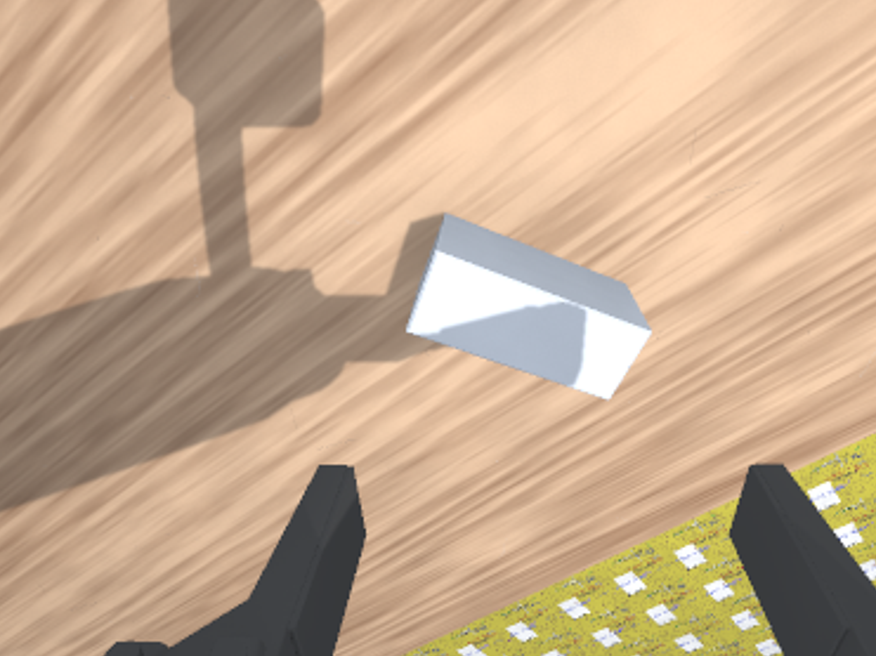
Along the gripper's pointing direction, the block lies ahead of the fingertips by 101 mm.
